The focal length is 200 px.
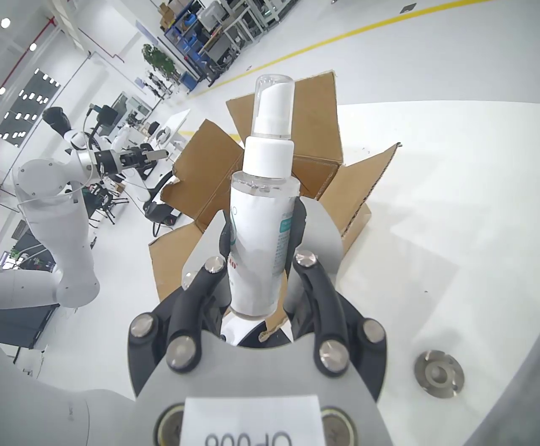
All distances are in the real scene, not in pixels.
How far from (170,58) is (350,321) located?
7188 millimetres

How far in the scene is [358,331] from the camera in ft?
0.22

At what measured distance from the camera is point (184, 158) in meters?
0.48

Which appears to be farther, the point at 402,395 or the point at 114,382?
the point at 114,382

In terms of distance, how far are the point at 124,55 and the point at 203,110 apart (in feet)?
11.25

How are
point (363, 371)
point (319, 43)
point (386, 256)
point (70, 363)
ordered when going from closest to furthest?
point (363, 371)
point (386, 256)
point (319, 43)
point (70, 363)

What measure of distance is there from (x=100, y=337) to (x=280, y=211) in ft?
11.06

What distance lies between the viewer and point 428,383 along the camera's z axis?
23.5 cm

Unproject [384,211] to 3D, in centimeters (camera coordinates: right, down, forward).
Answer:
(23.8, -1.2, 38.3)

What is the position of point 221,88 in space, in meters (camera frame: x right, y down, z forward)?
(-0.852, -2.709, 4.151)

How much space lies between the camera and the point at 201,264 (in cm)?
9.0

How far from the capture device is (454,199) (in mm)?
312

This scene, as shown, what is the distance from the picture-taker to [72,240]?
1.480 ft

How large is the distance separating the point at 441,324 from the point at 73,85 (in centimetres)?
795.1

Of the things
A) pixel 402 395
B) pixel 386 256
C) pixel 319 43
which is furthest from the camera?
pixel 319 43

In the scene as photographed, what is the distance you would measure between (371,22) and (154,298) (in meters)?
3.42

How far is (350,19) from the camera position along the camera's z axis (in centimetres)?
202.2

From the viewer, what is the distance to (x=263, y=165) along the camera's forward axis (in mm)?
106

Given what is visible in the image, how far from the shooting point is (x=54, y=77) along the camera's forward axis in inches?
190.56

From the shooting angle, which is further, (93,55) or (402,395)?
(93,55)

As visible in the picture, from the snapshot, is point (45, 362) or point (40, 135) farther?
point (40, 135)

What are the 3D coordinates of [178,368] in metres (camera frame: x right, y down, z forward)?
(-0.022, 0.040, 0.053)

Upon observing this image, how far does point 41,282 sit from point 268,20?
17.380 feet
